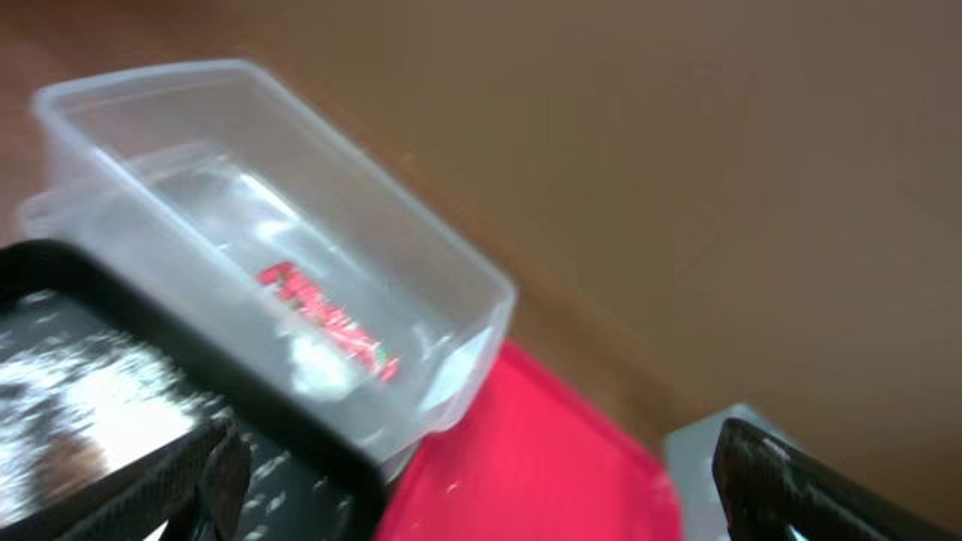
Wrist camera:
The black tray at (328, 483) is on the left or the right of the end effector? left
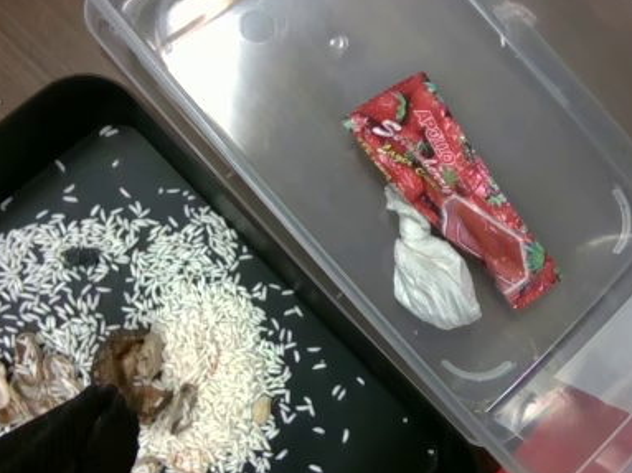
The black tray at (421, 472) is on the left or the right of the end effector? right
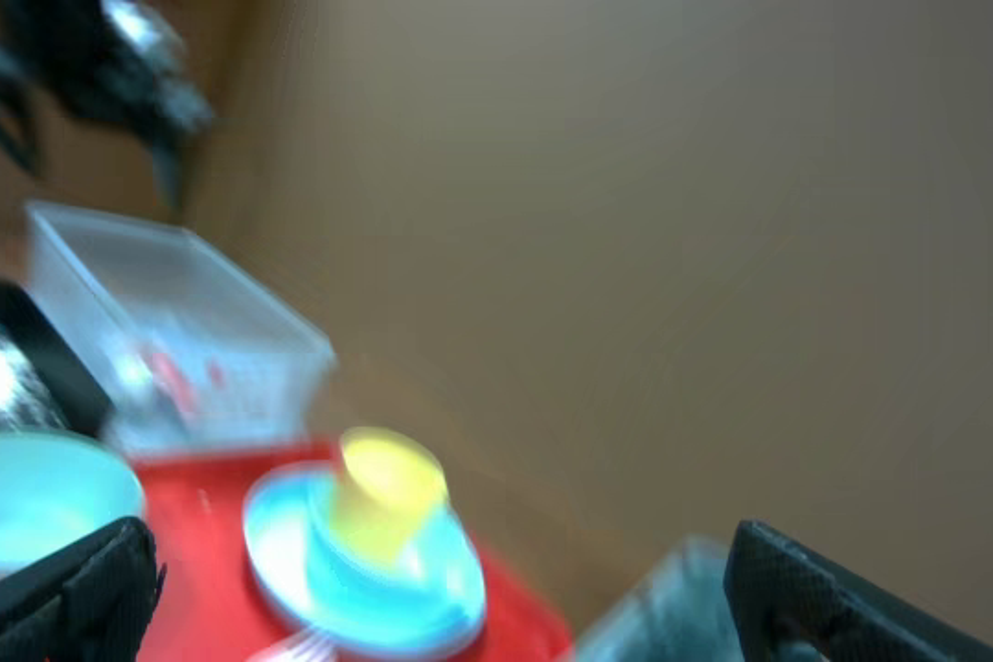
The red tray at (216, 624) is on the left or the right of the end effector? left
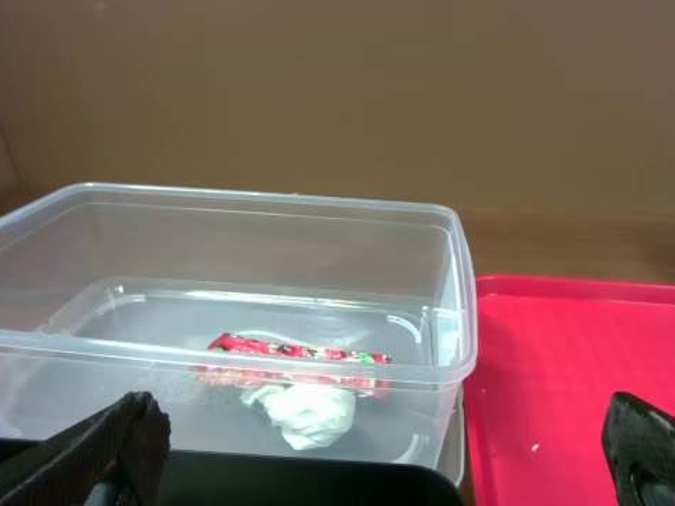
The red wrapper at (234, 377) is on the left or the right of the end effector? left
